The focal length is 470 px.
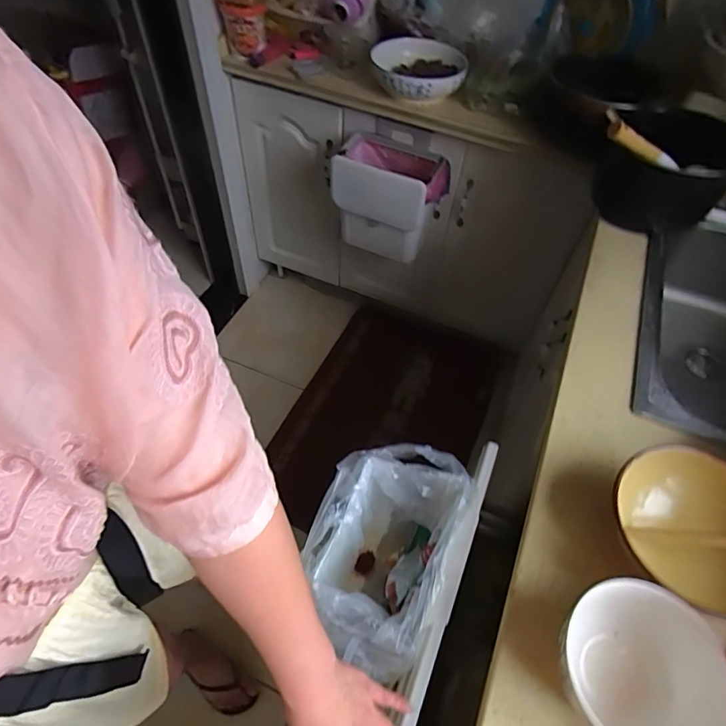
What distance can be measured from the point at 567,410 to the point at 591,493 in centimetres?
13.1

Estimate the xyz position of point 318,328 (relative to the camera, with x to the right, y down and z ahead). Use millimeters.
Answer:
(-160, -121, 1689)

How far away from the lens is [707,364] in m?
0.94

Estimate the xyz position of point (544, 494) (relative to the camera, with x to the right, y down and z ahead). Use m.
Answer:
(0.226, 0.164, 0.580)

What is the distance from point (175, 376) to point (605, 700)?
486mm

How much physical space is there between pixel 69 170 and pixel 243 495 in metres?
0.21

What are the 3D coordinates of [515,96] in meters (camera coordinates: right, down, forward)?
(0.318, -0.552, 1.013)

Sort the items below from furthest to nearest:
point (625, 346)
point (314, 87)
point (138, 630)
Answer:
point (314, 87) > point (625, 346) > point (138, 630)

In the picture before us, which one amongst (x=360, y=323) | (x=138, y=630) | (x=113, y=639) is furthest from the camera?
(x=360, y=323)

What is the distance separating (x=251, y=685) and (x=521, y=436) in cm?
95.6

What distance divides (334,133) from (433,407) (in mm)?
857

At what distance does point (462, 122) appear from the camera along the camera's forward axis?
106.6 centimetres

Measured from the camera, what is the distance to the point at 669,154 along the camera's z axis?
771mm

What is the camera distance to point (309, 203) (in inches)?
56.48

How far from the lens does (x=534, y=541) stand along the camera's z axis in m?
0.54

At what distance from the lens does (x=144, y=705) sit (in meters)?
0.58

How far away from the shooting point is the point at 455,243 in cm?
131.8

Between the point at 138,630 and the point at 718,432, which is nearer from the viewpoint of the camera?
the point at 138,630

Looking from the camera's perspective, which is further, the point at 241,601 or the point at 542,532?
the point at 542,532

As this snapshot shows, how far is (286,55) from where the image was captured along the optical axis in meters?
1.17

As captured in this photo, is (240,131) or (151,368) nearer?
(151,368)

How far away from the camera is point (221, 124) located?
51.17 inches

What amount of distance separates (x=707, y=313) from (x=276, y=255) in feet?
4.02
